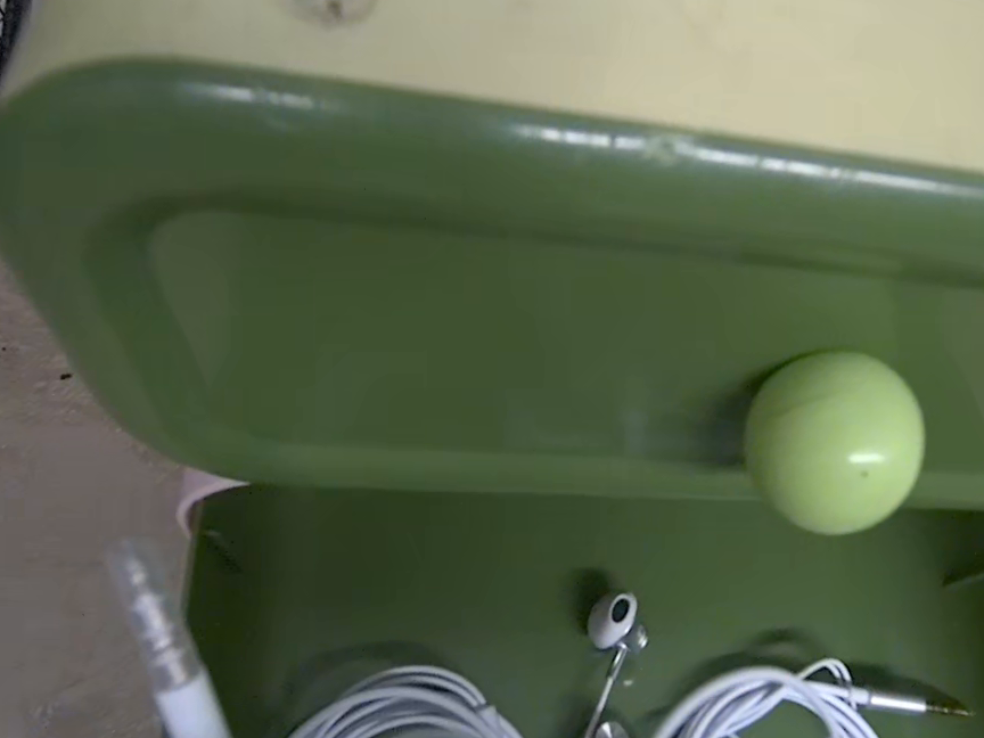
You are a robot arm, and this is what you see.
Would a 0.01 m slot accommodate the round light-green knob widthwise? Reply YES or NO. NO
camera to the round light-green knob distance pls
Use a full sentence. As far as I can tell, the round light-green knob is 0.097 m from the camera.
